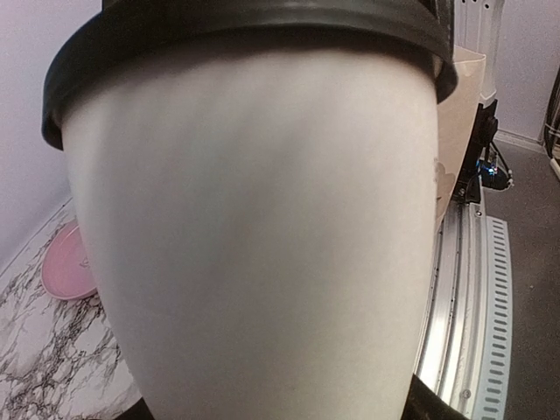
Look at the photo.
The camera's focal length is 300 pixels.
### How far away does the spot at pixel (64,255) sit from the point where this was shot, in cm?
41.4

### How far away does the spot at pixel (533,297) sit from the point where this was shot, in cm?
28.3

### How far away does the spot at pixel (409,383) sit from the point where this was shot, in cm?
6.3

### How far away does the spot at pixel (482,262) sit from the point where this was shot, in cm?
33.6

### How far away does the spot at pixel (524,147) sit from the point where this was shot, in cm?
51.2

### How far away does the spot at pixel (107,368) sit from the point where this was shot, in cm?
28.4

